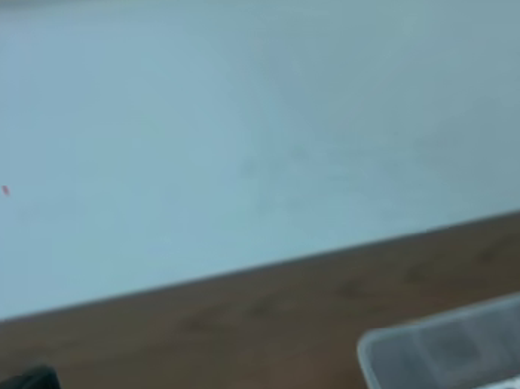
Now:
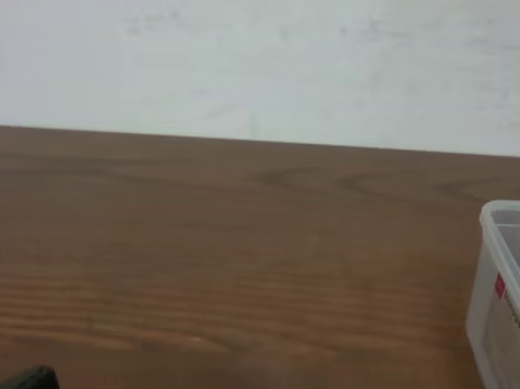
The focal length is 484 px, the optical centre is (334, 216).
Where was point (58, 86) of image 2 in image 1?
out of view
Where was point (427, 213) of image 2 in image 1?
[332, 322]
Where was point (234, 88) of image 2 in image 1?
[134, 248]
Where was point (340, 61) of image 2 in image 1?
[226, 201]
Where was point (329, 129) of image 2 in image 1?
[231, 259]
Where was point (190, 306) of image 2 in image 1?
out of view
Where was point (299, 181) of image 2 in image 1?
[214, 321]
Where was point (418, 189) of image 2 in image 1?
[321, 298]
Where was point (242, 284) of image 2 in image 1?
out of view
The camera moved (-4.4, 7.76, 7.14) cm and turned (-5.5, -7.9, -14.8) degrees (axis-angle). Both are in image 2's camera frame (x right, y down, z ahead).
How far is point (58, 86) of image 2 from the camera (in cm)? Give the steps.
Same point in image 1: out of view, so can't triangulate
Estimated depth ~ 56.5 cm
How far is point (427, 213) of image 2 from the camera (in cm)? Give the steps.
Same point in image 1: (332, 322)
Lens distortion: small
Corrected for the turn = (332, 322) rotated by (5.5, 7.9, 14.8) degrees = (377, 280)
Shift in y = 280 - 213 = 67 px
Pixels from centre = 280 - 216 = 64 px
Depth = (focal length * move down - pixels from centre * move ahead) / shift = (484 * 7.76 - 64 * 7.14) / 67 = (3755.84 - 456.96) / 67 = 3298.88 / 67 = 49.2 cm
